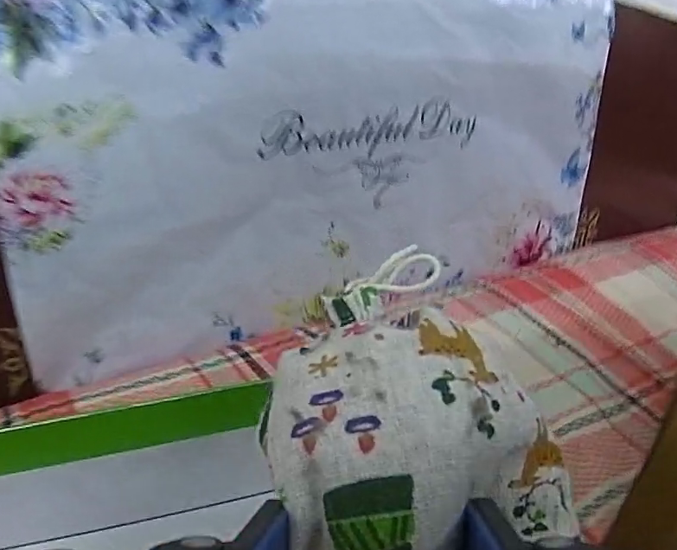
Operator: How far away does point <372, 436> sit from the point where this was shot (inches)?
Robot: Looks like 5 inches.
Operator: Under 26 inches from the camera, point <652, 22>?
Robot: Yes
Operator: Looking from the camera, how much further away is point <183, 38> than point <648, 520> (inches)?
Robot: It's 3 inches farther away.
Operator: closer to camera: point <405, 482> or point <96, 307>?
Robot: Point <405, 482> is closer.
Operator: Tell me how far into the scene point <381, 157> sits, measured from the camera. Measure in inches.
Robot: Somewhere near 17 inches.
Operator: Distance, point <381, 157> to point <405, 482> (inches)?
Robot: Best guess: 13 inches.
